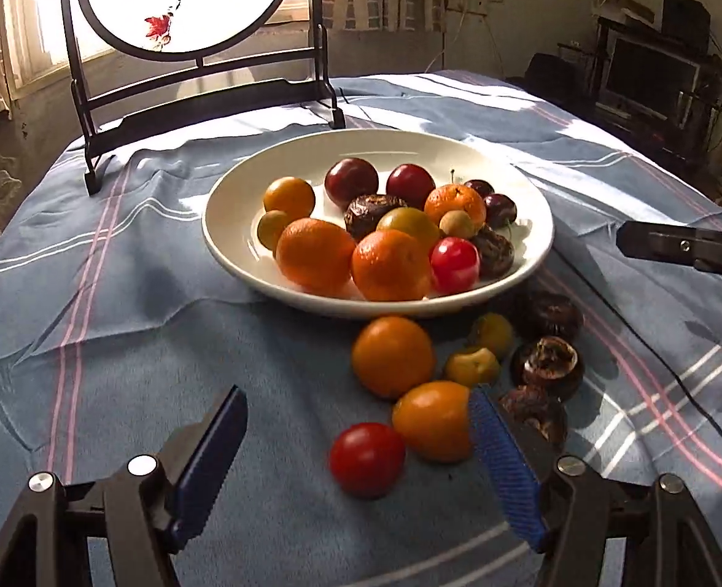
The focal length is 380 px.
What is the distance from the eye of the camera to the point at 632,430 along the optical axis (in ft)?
0.46

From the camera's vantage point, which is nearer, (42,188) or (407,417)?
(407,417)

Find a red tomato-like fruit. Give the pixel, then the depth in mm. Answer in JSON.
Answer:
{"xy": [367, 458], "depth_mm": 132}

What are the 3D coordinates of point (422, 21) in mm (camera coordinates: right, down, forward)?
(192, -843, 940)

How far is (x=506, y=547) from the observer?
12.0 cm

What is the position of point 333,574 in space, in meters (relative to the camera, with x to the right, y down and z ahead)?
(-0.010, 0.108, 0.115)

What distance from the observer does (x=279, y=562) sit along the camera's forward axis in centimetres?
11.9

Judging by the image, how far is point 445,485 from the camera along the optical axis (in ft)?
0.47

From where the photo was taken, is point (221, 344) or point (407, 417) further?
point (221, 344)

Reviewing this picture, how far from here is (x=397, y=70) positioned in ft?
3.67

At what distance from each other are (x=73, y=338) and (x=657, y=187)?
631 mm

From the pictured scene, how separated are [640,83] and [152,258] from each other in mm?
1754

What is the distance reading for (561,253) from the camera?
0.850 ft

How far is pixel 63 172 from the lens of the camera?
40.6 cm

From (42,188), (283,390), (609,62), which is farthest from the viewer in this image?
(609,62)

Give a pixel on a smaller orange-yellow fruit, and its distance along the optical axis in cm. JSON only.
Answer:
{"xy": [431, 420], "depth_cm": 14.0}

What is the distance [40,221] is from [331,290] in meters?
0.37

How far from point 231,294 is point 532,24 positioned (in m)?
1.66

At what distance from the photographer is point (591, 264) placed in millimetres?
246

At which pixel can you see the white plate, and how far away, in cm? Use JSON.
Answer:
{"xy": [232, 236], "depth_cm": 25.0}
